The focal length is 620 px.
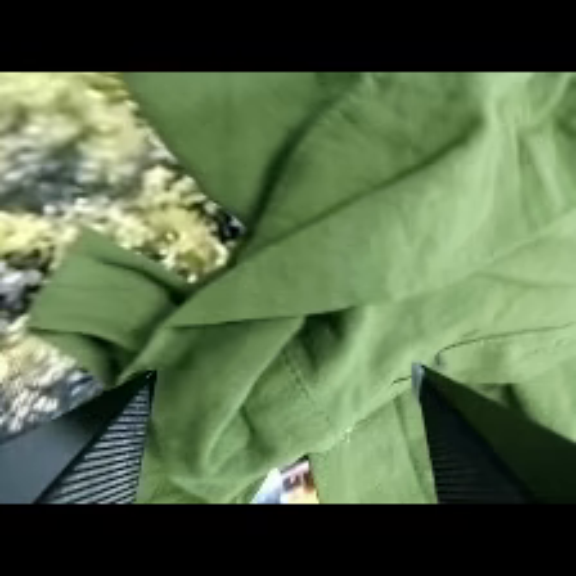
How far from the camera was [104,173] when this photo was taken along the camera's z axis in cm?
18.5

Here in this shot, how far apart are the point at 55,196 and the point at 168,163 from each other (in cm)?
3.6

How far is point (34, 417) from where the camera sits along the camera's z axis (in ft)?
0.632

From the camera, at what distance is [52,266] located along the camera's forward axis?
0.185m

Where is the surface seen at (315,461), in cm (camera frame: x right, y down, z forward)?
(1.9, 6.6, 24.8)

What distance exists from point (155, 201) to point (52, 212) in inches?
1.23

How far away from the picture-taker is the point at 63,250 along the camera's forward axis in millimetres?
186

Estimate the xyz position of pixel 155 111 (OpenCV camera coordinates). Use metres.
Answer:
(-0.034, -0.057, 0.187)

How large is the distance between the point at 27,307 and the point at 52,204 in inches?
1.25

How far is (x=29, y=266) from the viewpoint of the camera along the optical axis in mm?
182

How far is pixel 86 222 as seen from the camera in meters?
0.186

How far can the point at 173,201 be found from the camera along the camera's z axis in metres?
0.198

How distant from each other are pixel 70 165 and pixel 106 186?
0.012 meters

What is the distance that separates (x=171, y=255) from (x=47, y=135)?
0.052 meters

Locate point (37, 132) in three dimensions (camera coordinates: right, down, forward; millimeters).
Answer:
(-65, -47, 174)

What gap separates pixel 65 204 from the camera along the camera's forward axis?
0.182 metres

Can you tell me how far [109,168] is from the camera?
0.186m
